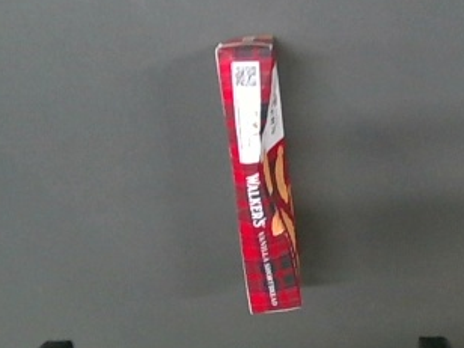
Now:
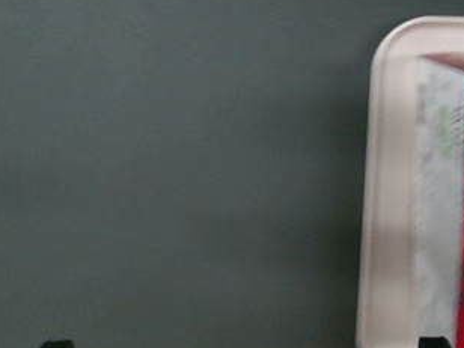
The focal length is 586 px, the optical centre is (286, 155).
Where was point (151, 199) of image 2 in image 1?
[420, 61]
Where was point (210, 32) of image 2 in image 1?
out of view
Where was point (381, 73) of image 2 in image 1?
out of view
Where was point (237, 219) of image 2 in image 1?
out of view
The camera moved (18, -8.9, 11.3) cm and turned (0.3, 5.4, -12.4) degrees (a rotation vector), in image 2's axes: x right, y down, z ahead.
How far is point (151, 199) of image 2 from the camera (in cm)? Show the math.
Same point in image 1: (420, 61)
Lens distortion: small
Without the rotation = (420, 61) rotated by (-0.3, -5.4, 12.4) degrees = (380, 90)
Disparity in x = 380 − 151 = 229 px
Pixels from centre = 380 − 286 = 94 px
Depth = (focal length × move right − pixels from centre × move ahead) ÷ disparity = (586 × 18 − 94 × 11.3) ÷ 229 = (10548 − 1062.2) ÷ 229 = 9485.8 ÷ 229 = 41.4 cm
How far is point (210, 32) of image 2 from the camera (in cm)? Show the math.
Same point in image 1: out of view, so can't triangulate
Estimated depth ≈ 38.6 cm
